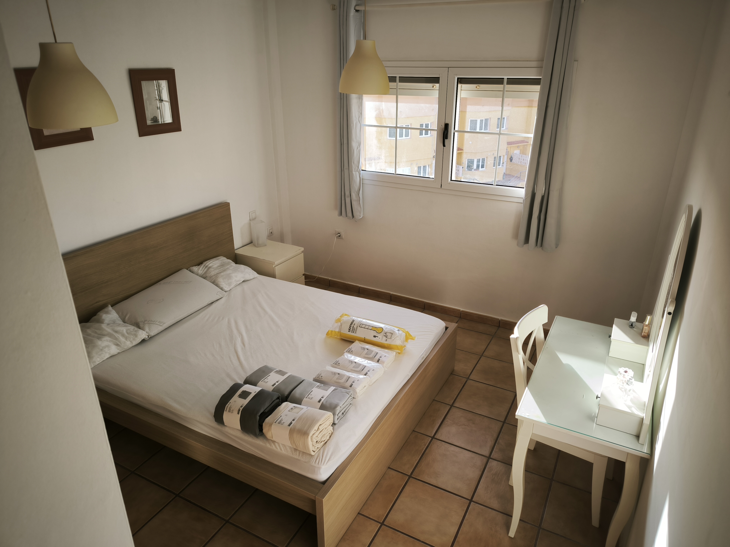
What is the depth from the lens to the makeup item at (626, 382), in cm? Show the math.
Edges: (624, 367), (625, 401)
True size across the line of sight ≈ 13.6 cm
Apparent size = √((625 − 624)² + (401 − 367)²) = 34 px
Focal length ≈ 510 px
Distance = focal length × true size / apparent size = 510 × 13.6 / 34 = 204.0 cm
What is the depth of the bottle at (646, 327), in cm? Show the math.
Edges: (648, 314), (644, 337)
True size across the line of sight ≈ 11.7 cm
Apparent size = √((648 − 644)² + (337 − 314)²) = 23 px
Distance = focal length × true size / apparent size = 510 × 11.7 / 23 = 259.4 cm
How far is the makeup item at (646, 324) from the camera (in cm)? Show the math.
Edges: (648, 314), (644, 337)
True size across the line of sight ≈ 11.6 cm
Apparent size = √((648 − 644)² + (337 − 314)²) = 23 px
Distance = focal length × true size / apparent size = 510 × 11.6 / 23 = 257.2 cm
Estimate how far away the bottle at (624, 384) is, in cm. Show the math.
Edges: (624, 367), (625, 401)
True size across the line of sight ≈ 13.7 cm
Apparent size = √((625 − 624)² + (401 − 367)²) = 34 px
Distance = focal length × true size / apparent size = 510 × 13.7 / 34 = 205.5 cm
